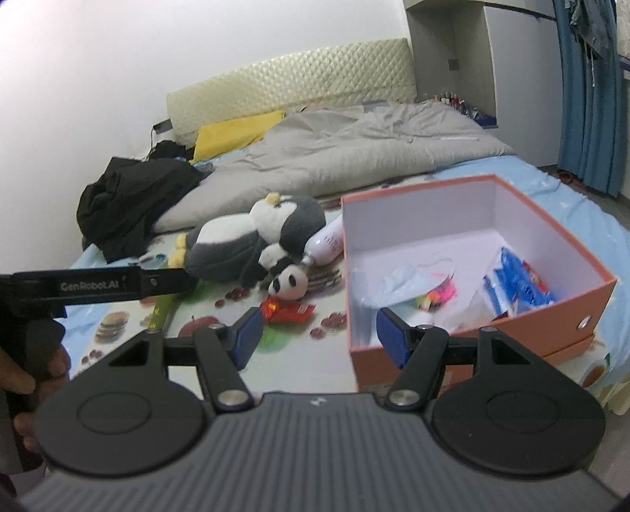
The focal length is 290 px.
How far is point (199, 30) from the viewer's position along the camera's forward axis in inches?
63.12

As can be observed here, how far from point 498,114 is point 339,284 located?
183.7cm

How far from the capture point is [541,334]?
219mm

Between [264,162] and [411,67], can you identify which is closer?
[264,162]

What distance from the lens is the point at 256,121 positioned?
6.004ft

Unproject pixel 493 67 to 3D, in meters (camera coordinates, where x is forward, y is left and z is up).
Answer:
(1.392, -1.122, 1.142)

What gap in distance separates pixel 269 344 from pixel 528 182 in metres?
0.78

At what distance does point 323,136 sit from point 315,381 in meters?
1.05

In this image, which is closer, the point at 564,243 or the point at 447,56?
the point at 564,243

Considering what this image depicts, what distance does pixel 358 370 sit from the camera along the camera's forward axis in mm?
240

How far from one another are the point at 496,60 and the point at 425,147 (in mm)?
1304

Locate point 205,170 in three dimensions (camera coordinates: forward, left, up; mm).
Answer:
(1233, 522, 333)

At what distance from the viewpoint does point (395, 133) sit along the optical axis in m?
1.04

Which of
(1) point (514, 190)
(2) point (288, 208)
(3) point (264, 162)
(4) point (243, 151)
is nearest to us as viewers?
(1) point (514, 190)

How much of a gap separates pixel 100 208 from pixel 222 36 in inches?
65.95

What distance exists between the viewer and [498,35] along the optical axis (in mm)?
1249

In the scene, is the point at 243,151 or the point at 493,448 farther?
the point at 243,151

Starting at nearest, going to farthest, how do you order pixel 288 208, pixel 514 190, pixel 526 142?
pixel 514 190, pixel 288 208, pixel 526 142

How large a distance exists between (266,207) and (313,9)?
190.1cm

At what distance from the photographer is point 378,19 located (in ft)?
5.38

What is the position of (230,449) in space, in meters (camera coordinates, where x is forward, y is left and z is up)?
(0.041, 0.016, -0.037)

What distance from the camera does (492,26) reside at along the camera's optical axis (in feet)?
4.00

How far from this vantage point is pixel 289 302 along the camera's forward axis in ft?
1.53
